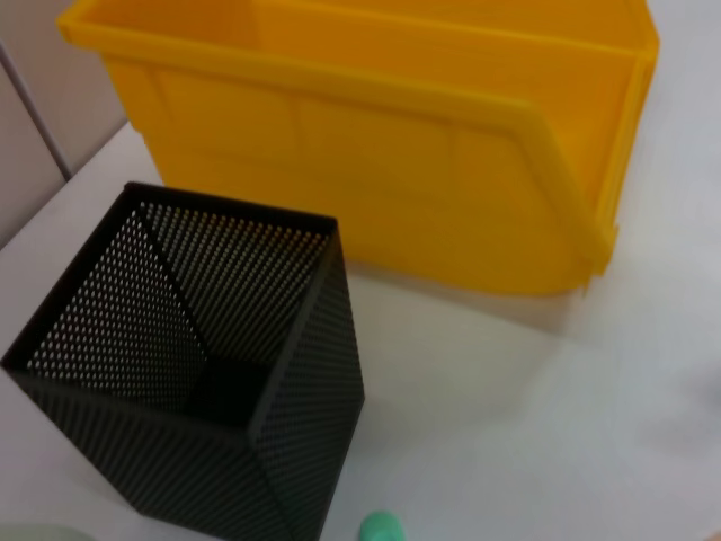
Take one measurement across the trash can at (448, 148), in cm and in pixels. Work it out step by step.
True span ≈ 21.1 cm
Endpoints: (149, 148), (631, 148)
Span in the image = 631 - 149 = 482 px
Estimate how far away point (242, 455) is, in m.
0.172
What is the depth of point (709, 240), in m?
0.324
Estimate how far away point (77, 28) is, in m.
0.256
